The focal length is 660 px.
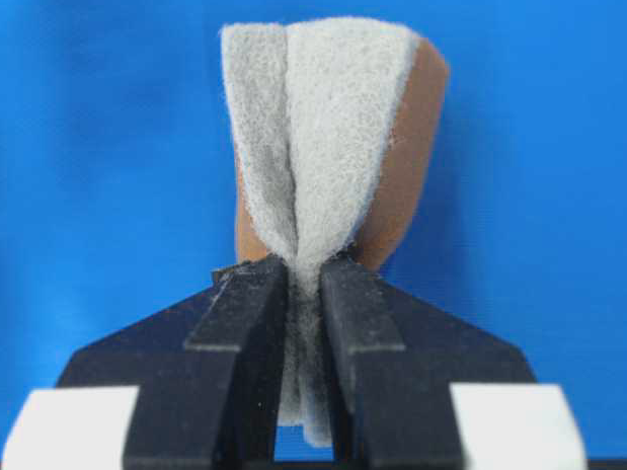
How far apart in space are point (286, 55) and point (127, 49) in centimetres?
7.1

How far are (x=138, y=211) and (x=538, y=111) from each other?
0.124 meters

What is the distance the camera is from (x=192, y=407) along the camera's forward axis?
70 mm

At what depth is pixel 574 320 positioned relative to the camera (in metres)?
0.186

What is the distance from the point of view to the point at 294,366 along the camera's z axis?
15.7cm

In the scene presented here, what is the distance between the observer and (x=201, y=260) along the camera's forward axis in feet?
0.633

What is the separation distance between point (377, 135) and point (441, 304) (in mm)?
60

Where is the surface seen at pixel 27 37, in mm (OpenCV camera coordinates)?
(-90, -62, 208)

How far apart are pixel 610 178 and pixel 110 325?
15.2 centimetres

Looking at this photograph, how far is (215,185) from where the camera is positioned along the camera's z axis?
19.7cm

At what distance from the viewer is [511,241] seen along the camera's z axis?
191mm

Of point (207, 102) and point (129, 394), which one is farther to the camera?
point (207, 102)

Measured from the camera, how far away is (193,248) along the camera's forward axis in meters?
0.194

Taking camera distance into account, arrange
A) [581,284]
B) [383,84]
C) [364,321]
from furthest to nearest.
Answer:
[581,284], [383,84], [364,321]

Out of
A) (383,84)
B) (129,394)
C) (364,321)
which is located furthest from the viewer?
(383,84)

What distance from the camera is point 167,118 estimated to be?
0.202 metres

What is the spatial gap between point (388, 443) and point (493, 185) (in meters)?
0.141

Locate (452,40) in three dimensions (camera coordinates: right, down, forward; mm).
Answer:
(43, -60, 204)

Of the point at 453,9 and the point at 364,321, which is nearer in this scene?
the point at 364,321

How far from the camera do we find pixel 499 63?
202 mm

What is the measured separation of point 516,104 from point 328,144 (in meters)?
0.076

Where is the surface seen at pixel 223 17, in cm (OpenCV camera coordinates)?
(-2.8, -6.8, 20.8)

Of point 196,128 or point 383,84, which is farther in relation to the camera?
point 196,128
